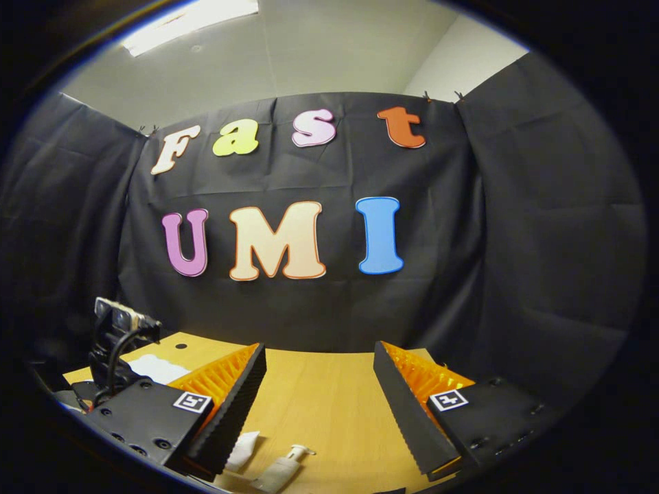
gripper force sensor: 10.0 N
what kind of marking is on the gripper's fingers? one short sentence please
each one has a small square black and white marker on it.

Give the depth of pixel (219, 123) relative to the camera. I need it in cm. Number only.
93.5

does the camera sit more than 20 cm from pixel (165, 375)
Yes.

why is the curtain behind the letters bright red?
it's not red, it's black

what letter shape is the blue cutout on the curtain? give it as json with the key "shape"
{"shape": "I"}

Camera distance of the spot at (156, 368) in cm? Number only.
49.6

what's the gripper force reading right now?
10.0 N

